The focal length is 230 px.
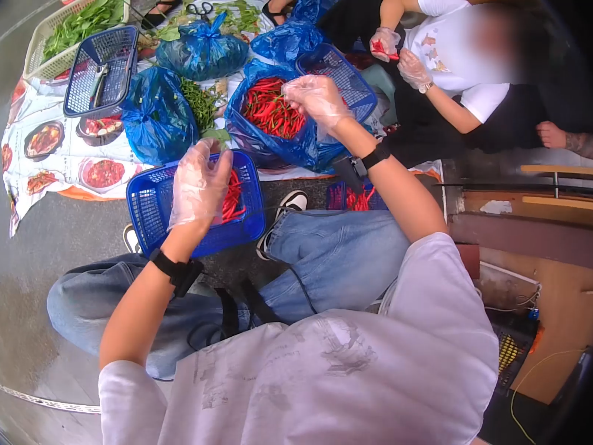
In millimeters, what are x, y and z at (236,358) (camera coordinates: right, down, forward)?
(-76, 185, 262)

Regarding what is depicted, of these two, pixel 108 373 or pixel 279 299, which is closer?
pixel 108 373

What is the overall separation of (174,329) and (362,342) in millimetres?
313

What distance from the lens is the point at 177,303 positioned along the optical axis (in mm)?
367

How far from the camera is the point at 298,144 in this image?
2.350 feet

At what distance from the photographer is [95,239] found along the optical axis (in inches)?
21.65

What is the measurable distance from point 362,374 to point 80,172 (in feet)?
3.035

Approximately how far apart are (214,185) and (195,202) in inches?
1.60

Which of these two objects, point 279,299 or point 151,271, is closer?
point 151,271

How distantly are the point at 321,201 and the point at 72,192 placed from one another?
3.094ft

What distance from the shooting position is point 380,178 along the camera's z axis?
0.349 m

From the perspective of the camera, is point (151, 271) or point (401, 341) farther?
point (151, 271)

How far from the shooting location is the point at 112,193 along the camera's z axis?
561mm

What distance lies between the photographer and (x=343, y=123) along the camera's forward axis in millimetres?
334

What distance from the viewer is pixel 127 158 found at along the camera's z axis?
58.0 centimetres

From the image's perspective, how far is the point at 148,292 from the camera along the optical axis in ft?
0.809

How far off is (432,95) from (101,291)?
3.099 feet

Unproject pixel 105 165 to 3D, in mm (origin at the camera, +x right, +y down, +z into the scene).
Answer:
(-631, -195, 547)

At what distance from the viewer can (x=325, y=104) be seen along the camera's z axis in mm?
336

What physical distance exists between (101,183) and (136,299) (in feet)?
1.926

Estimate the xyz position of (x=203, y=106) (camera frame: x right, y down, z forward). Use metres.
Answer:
(-0.304, -0.396, 0.654)
